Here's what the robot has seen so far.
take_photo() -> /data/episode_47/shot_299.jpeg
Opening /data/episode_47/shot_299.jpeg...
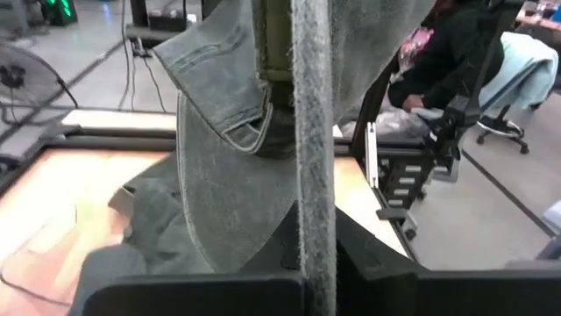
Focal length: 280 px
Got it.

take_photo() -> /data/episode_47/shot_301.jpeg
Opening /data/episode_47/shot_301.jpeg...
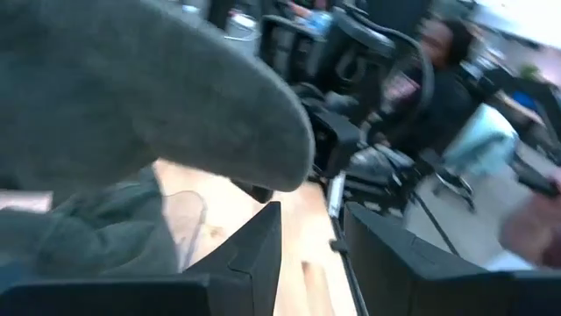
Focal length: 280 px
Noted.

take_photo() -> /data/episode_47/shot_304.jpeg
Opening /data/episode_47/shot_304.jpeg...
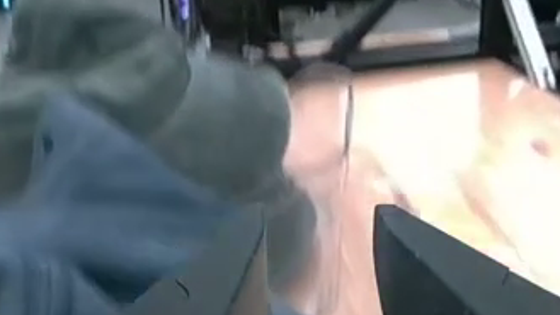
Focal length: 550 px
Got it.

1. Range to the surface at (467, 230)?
Roughly 39.9 cm
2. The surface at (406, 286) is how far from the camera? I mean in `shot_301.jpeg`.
Roughly 6.1 cm
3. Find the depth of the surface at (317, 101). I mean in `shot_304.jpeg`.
Roughly 64.8 cm
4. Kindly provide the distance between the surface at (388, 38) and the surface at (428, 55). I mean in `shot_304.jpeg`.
Roughly 10.8 cm
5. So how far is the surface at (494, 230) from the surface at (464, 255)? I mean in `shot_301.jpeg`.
Roughly 79.8 cm
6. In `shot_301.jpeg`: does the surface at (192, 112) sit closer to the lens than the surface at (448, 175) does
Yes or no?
Yes
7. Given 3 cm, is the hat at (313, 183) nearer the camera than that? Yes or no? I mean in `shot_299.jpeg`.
No
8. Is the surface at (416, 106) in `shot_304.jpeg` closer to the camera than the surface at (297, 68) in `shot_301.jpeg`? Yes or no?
No
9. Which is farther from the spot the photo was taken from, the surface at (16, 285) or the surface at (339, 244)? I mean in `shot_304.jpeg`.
The surface at (339, 244)
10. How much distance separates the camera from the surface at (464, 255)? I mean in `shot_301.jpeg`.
Roughly 221.1 cm
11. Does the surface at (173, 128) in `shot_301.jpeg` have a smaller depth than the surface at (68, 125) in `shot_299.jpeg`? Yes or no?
Yes
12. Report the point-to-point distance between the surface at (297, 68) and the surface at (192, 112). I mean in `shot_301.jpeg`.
Roughly 15.6 cm
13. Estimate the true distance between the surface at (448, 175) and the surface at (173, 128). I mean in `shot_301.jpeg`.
Roughly 361.7 cm
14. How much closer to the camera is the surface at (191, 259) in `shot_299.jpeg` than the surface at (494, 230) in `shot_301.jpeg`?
237.1 cm
